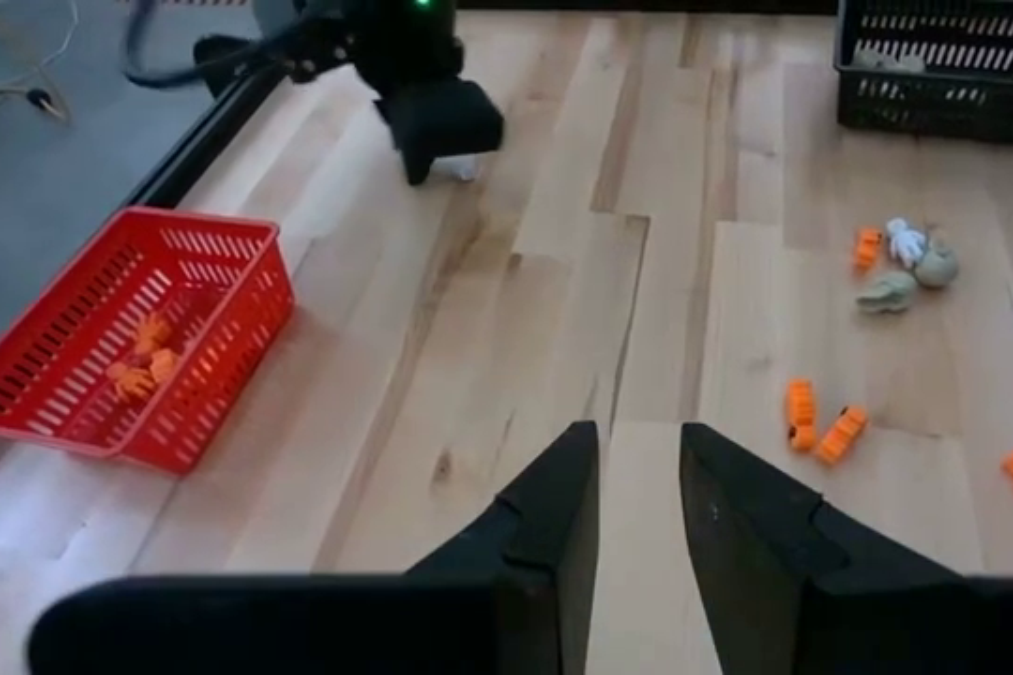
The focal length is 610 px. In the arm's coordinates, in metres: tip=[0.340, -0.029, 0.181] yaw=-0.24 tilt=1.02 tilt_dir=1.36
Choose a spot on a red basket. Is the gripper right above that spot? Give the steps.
Red basket: pixel (141, 357)
Spot straight below the gripper: (634, 662)
Gap right in the image ≈ -0.285 m
Gap up in the image ≈ 0.162 m
Image right, in the arm's axes = (cos(yaw), sin(yaw)) = (cos(-0.24), sin(-0.24)) = (0.971, -0.238)
Image up, in the arm's axes = (-sin(yaw), cos(yaw)) = (0.238, 0.971)
Move = gap right × image right + gap up × image up = -0.285 × (0.971, -0.238) + 0.162 × (0.238, 0.971) = (-0.238, 0.225) m
Goal = tip + move = (0.340, -0.029) + (-0.238, 0.225) = (0.102, 0.196) m
Length of the move = √((-0.238)² + 0.225²) = 0.328 m
Lined up (within 0.02 m)? 0.328 ≥ 0.02, so no
